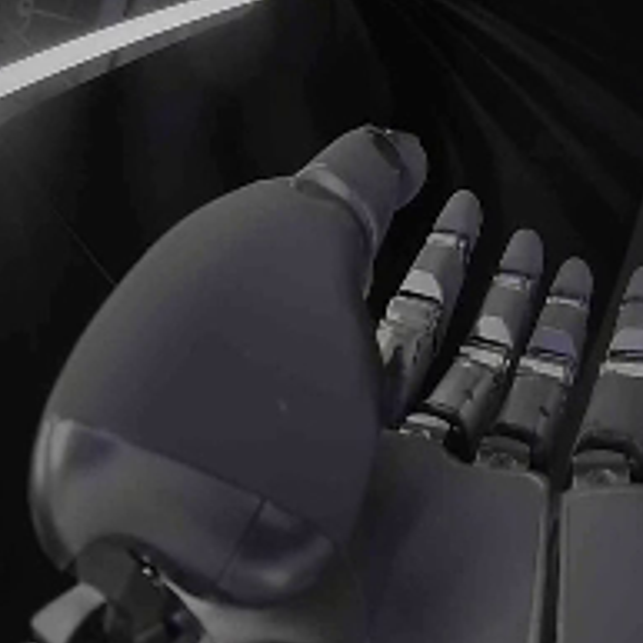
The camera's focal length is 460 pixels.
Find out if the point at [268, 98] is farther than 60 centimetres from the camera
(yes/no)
yes
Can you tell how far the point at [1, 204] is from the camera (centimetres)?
69.2 centimetres
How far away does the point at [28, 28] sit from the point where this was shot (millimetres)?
1854 millimetres
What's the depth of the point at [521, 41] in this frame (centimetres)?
97.1 centimetres
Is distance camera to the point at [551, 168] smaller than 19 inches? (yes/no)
no
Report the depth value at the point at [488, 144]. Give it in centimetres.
92.3 centimetres
